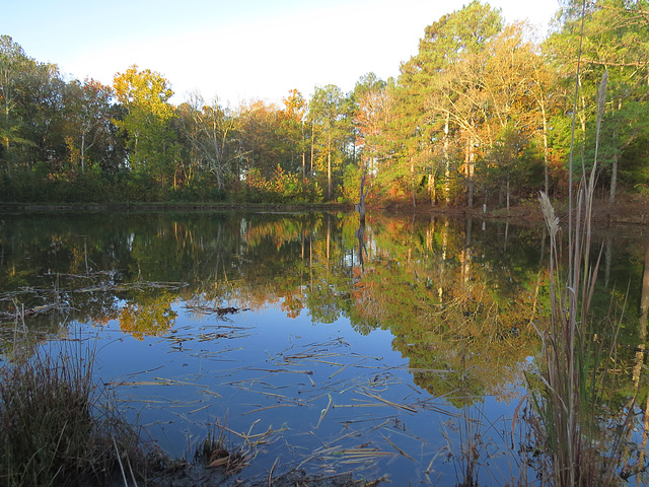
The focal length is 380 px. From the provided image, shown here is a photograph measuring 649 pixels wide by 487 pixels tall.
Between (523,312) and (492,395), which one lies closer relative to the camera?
(492,395)

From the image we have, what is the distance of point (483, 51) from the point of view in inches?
1120

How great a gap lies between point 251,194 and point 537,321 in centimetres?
3940

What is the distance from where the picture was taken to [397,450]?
268 cm

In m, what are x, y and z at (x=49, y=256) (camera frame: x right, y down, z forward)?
(-7.63, 0.35, 10.42)

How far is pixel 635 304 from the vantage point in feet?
20.4

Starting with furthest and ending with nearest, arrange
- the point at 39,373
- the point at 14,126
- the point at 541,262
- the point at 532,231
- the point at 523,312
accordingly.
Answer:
1. the point at 14,126
2. the point at 532,231
3. the point at 541,262
4. the point at 523,312
5. the point at 39,373

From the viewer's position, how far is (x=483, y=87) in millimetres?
28172

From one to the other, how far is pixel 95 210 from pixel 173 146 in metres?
11.4

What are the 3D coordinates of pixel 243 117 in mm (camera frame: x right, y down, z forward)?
(-9370, -14675, 43719)

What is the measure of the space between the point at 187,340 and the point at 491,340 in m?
3.84

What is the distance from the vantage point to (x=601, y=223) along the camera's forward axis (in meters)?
19.8

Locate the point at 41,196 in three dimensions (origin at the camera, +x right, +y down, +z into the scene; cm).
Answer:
(-2480, -413, 3291)

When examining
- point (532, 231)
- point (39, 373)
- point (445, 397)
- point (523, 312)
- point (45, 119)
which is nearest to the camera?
point (39, 373)

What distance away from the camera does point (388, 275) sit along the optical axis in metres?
8.66

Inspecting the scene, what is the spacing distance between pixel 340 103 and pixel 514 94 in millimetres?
25787

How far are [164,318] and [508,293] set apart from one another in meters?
6.00

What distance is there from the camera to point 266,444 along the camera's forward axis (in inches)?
107

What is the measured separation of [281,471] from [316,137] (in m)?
49.9

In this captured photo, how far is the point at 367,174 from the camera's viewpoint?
43.9 meters

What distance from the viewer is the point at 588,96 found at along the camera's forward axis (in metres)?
22.8

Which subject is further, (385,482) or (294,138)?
(294,138)

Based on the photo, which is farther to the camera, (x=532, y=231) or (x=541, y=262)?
(x=532, y=231)
